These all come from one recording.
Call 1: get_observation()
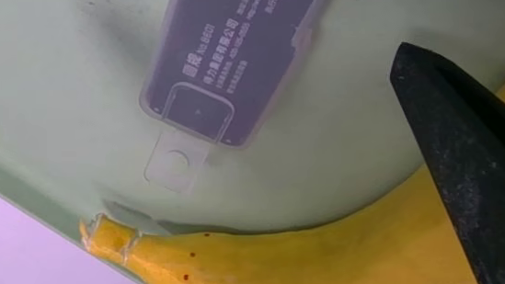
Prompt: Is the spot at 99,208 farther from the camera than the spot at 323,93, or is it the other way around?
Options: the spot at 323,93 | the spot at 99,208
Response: the spot at 99,208

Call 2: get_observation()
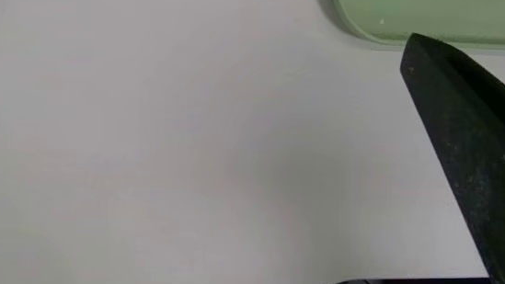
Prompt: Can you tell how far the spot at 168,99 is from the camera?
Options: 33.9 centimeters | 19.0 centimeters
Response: 33.9 centimeters

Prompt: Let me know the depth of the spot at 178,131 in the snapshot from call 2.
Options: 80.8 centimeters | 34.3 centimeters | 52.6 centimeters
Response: 34.3 centimeters

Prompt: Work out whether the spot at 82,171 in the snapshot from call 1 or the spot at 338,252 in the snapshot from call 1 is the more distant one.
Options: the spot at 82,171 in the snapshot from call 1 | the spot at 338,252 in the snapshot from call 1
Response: the spot at 82,171 in the snapshot from call 1

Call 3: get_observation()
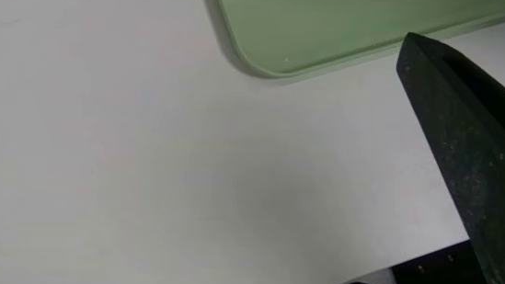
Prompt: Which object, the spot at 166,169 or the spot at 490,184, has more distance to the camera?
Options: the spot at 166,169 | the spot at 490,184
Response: the spot at 166,169

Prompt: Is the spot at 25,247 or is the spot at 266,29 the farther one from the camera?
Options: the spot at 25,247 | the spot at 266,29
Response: the spot at 266,29

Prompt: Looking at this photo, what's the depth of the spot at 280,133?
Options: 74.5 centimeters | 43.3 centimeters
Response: 43.3 centimeters

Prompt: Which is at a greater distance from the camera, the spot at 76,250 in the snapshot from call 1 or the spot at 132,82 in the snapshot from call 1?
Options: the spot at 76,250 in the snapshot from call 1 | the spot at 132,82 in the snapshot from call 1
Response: the spot at 76,250 in the snapshot from call 1

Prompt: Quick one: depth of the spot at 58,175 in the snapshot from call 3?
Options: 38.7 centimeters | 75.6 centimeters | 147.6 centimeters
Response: 38.7 centimeters

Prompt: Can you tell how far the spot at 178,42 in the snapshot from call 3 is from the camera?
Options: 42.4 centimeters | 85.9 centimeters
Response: 42.4 centimeters

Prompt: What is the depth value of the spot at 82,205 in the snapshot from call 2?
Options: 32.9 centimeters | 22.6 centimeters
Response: 32.9 centimeters

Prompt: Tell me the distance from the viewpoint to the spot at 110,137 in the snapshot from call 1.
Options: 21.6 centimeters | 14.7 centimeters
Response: 21.6 centimeters

